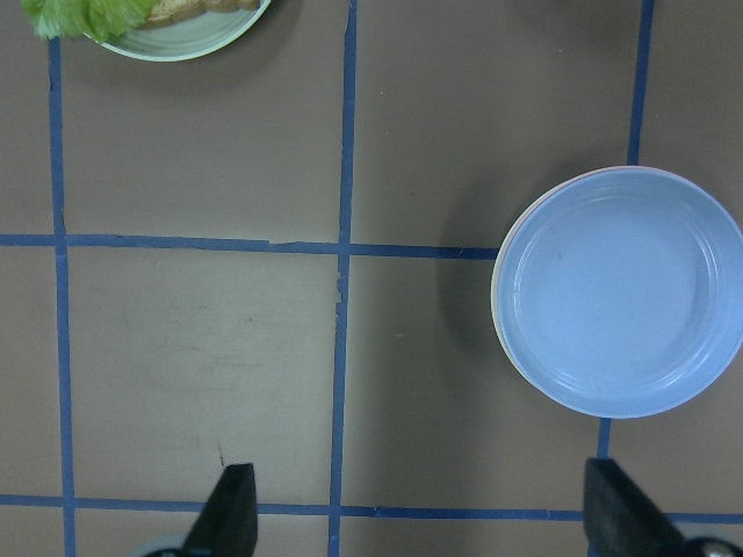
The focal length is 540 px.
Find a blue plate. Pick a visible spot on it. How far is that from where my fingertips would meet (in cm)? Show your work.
Where the fingertips would meet: at (416, 473), depth ≈ 16.0 cm
Blue plate: at (618, 275), depth ≈ 46.0 cm
Forward = object depth - fingertip depth = 46.0 - 16.0 = 30.0 cm
Right of the fingertips ≈ 19.6 cm
Down from the fingertips ≈ -6.2 cm
Total distance = √(forward² + right² + down²) = √(30.0² + 19.6² + (-6.2)²) = 36.4 cm
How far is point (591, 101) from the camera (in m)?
0.450
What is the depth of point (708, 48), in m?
0.446
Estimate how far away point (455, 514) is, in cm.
49.4
